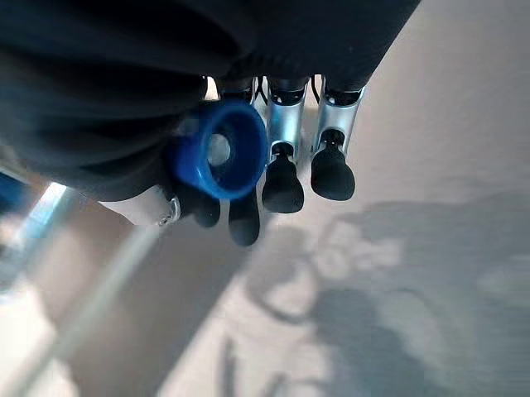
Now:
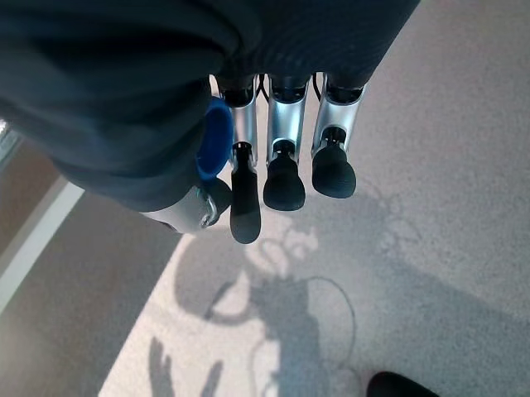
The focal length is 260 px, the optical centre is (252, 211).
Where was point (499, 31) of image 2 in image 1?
out of view
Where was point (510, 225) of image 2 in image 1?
out of view
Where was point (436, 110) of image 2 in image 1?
out of view
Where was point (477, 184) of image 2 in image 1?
out of view
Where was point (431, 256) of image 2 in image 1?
out of view
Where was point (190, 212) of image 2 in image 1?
moved
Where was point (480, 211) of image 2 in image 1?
out of view
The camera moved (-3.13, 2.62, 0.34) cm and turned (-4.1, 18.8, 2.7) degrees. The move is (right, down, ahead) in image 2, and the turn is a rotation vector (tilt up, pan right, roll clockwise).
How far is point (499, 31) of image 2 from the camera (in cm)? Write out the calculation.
In image 1: out of view, so can't triangulate
Estimated depth ≈ 61.3 cm
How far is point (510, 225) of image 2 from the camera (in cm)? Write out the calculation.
In image 1: out of view, so can't triangulate
Estimated depth ≈ 45.2 cm
